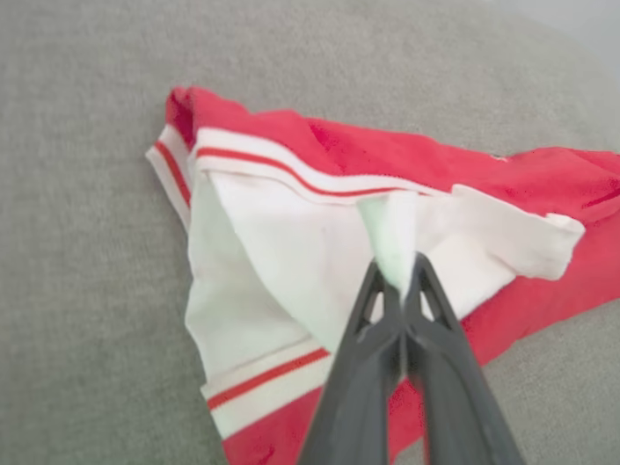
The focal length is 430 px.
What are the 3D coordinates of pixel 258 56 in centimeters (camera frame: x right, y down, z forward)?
(-3.0, -10.4, 26.1)

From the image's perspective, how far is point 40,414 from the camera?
15.6 centimetres

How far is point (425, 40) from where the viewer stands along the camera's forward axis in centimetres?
34.4

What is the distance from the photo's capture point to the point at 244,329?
17.0 centimetres

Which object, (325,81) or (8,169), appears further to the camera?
(325,81)

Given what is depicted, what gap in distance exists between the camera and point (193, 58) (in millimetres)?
242

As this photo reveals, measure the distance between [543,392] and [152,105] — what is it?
26.2cm

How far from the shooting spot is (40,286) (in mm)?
171

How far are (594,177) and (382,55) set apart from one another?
203 mm

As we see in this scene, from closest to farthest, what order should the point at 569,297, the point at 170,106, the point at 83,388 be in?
the point at 83,388, the point at 170,106, the point at 569,297

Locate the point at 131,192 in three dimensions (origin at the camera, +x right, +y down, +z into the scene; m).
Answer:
(-0.072, -0.017, 0.196)

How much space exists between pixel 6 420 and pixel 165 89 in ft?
0.484

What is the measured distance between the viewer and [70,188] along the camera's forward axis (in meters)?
0.189

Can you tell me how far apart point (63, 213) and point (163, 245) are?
0.037 meters

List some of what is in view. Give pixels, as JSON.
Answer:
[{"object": "white cloth", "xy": [397, 247]}]

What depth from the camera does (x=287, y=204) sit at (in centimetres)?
18.2

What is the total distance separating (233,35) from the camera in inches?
10.32

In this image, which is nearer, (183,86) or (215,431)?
(215,431)
